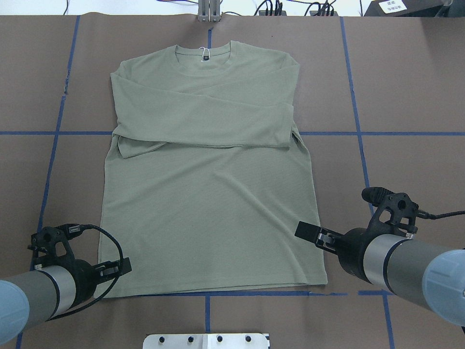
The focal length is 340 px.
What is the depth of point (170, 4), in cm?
120.0
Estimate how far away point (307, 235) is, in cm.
54.8
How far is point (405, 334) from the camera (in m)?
0.734
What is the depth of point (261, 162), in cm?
86.7
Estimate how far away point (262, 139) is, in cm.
87.9
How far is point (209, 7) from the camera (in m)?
0.980
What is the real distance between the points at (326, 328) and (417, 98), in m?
0.663
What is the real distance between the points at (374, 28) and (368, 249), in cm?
83.5
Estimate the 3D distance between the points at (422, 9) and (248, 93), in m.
0.694
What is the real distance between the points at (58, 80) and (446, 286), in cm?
98.7
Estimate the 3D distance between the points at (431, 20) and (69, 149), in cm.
113.2
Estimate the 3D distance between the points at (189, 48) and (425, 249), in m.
0.822
